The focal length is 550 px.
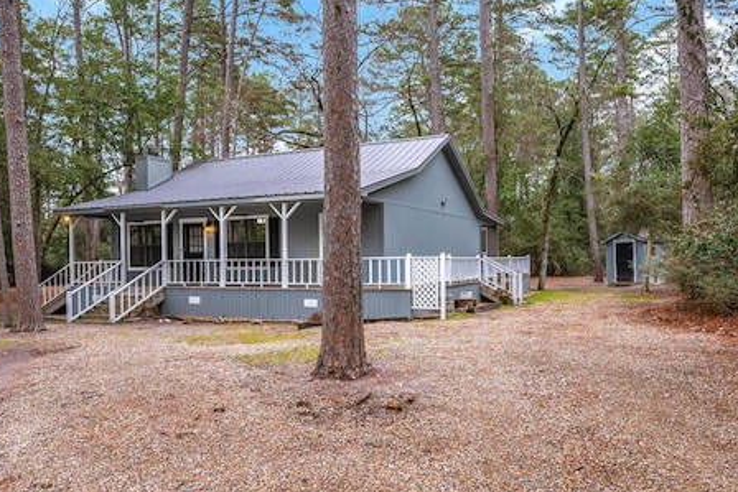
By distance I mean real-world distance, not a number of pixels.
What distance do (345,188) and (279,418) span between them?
2.44 m

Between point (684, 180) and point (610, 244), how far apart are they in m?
13.3

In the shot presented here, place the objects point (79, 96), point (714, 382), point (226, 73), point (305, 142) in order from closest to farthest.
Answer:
1. point (714, 382)
2. point (79, 96)
3. point (226, 73)
4. point (305, 142)

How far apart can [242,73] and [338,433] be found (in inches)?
861

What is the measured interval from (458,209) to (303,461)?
1454cm

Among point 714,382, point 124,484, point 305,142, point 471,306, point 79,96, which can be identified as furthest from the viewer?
point 305,142

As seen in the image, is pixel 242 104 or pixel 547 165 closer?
pixel 242 104

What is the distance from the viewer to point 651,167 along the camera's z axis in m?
18.2

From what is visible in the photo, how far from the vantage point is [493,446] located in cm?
389

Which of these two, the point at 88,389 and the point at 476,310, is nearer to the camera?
the point at 88,389

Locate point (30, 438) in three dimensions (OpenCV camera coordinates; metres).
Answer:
(-2.70, 1.54, 4.20)

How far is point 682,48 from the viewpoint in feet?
34.4

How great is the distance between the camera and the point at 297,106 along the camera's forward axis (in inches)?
1104

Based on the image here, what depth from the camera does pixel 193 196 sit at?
45.5 feet

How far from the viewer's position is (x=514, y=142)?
2733 cm

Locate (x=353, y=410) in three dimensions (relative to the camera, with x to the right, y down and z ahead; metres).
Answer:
(-0.14, 1.45, 4.76)

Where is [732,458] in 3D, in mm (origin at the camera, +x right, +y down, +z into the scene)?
(2348, 1382, 3617)

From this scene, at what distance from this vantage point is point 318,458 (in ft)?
12.2

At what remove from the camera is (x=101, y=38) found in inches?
861

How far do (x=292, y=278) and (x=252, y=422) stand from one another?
831 cm

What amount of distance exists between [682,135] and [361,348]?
830cm

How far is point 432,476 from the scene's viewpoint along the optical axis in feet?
11.1

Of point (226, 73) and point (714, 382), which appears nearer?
point (714, 382)
